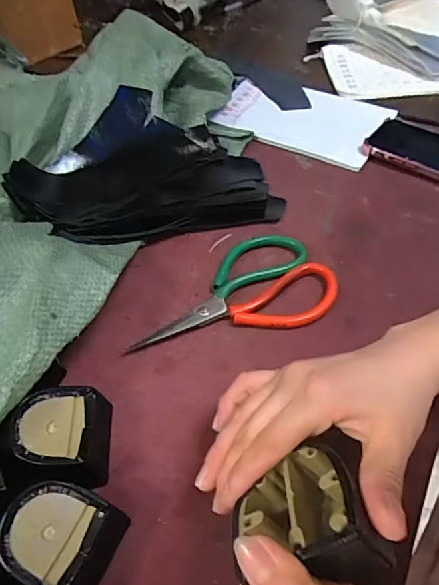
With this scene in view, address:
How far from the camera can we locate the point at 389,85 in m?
0.64

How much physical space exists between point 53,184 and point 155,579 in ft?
1.28

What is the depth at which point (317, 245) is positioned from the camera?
471mm

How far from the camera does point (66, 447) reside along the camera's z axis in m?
0.30

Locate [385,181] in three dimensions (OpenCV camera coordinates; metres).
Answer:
(0.183, -0.123, 0.528)

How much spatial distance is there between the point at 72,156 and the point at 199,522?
410 mm

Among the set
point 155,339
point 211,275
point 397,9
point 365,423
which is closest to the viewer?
point 365,423

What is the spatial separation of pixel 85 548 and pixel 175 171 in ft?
1.20

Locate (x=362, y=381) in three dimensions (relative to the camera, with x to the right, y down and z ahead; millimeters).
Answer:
(78, 49, 255)

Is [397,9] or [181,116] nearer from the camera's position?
[181,116]

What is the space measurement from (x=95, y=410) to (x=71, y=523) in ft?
0.26

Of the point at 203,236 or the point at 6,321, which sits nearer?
the point at 6,321

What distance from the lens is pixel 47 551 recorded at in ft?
0.86

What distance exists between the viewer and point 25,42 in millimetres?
720

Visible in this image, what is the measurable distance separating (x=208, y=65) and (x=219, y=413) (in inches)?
18.16

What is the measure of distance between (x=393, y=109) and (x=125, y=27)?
348 mm

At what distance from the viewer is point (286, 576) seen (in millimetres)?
192

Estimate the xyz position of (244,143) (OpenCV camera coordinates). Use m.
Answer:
(0.030, -0.178, 0.565)

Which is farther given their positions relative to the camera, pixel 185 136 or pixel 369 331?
pixel 185 136

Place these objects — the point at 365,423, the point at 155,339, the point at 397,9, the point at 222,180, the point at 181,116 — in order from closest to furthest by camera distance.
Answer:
1. the point at 365,423
2. the point at 155,339
3. the point at 222,180
4. the point at 181,116
5. the point at 397,9

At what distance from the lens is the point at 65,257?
0.37 meters

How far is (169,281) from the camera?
437 mm

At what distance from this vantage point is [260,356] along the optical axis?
0.39 metres
